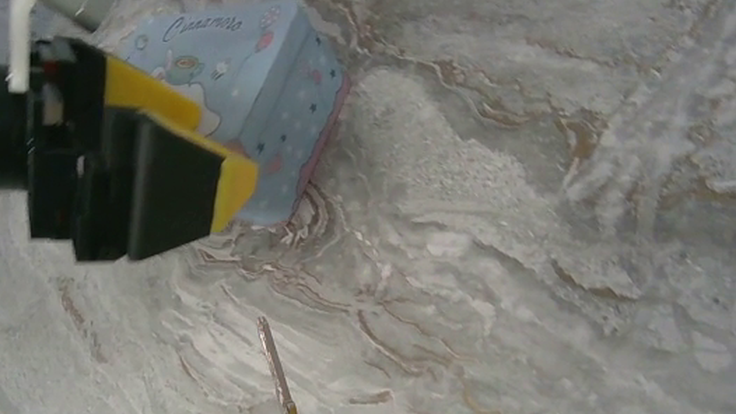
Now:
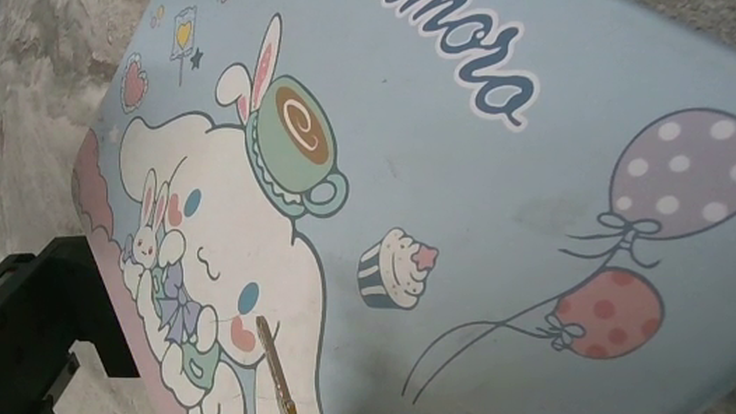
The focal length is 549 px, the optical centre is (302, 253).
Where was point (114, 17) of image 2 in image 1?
hidden
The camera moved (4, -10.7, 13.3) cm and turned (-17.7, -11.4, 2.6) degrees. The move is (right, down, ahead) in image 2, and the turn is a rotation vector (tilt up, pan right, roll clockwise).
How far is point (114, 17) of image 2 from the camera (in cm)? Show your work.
In image 1: hidden, so can't triangulate
Depth ≈ 36.4 cm
